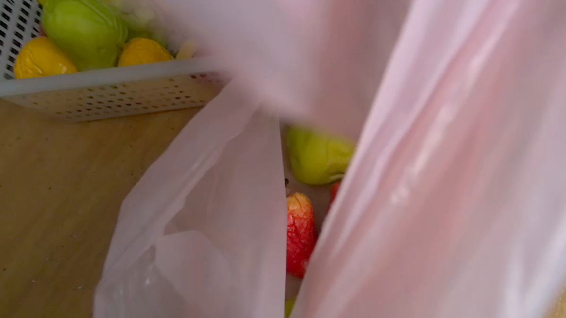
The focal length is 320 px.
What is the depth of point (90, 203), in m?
0.338
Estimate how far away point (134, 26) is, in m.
0.328
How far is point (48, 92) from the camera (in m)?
0.286
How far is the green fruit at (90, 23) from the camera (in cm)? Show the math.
Physical span ≈ 5.8 cm
Opposite edges: (62, 50), (110, 5)
Span in pixels = √((110 − 62)² + (50 − 5)²) = 66 px
Depth = focal length × physical span / span in pixels = 320 × 5.8 / 66 = 28.1 cm
